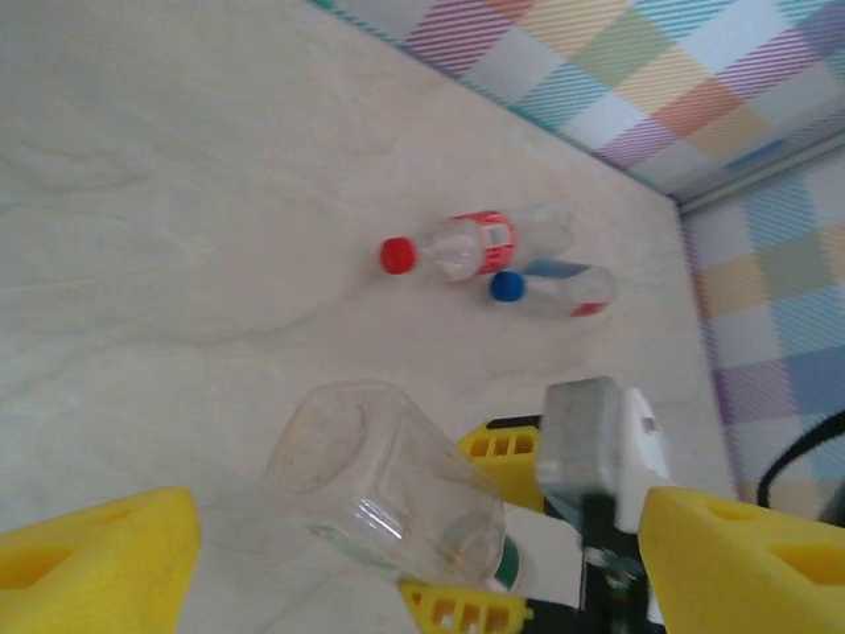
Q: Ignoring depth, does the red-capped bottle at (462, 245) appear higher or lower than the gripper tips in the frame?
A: Higher.
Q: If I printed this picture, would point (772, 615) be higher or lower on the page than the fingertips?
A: Lower.
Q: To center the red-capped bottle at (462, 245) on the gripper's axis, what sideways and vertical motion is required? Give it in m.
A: Right by 0.04 m / down by 0.07 m.
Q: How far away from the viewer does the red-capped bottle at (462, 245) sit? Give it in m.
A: 0.45 m.
